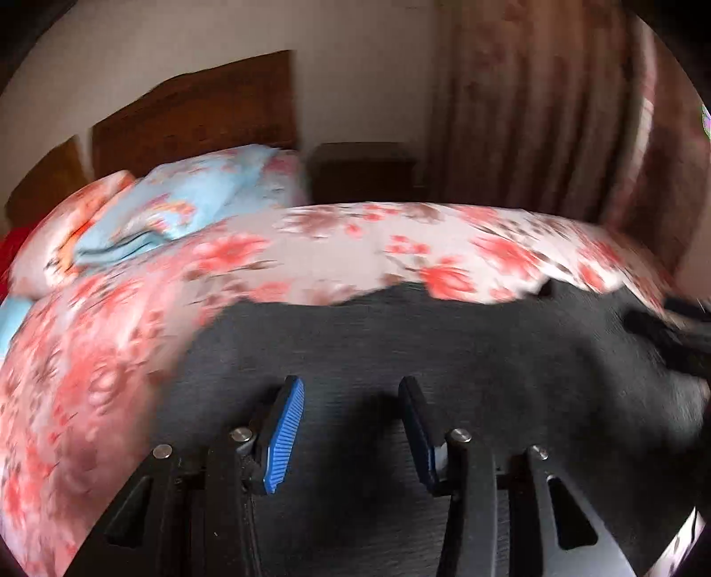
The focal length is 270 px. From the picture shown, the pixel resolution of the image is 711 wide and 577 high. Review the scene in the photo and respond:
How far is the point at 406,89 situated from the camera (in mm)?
1092

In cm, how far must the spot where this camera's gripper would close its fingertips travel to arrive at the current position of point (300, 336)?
3.9

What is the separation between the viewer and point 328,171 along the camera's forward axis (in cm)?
115.2

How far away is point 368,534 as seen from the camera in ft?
0.26

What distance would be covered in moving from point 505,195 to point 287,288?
832mm

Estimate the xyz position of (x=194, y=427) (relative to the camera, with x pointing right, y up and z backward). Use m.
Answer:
(-0.074, -0.057, -0.106)

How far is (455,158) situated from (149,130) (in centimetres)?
165.6

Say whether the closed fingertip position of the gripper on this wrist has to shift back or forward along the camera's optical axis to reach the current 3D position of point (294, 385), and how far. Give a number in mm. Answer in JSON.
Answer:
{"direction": "back", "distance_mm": 23}

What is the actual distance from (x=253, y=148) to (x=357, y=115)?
603mm

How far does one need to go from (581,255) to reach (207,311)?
1.319ft

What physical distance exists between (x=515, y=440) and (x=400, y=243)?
19.6 cm

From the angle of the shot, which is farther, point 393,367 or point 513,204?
point 513,204

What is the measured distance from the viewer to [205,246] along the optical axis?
0.26 m

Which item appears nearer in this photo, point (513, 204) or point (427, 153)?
point (513, 204)

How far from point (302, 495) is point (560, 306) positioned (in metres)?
0.21

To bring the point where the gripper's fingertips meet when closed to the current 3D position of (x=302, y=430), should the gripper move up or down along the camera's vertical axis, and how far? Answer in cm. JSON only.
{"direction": "down", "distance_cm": 2.0}

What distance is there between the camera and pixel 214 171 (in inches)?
27.58

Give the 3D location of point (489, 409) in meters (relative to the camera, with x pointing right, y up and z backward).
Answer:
(0.068, -0.049, -0.114)

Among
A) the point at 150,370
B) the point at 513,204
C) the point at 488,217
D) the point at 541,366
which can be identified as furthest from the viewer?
the point at 513,204

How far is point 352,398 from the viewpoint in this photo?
124 mm

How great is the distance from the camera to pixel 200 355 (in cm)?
13.5

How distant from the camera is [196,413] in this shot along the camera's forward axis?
4.36 inches

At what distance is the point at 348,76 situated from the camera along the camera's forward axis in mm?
1045

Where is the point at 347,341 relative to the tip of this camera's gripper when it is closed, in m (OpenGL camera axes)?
(-0.001, 0.017, -0.017)

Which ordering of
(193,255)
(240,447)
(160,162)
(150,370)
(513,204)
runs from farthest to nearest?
(160,162), (513,204), (193,255), (150,370), (240,447)

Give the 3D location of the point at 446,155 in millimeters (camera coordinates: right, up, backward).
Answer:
(458, 724, -1091)
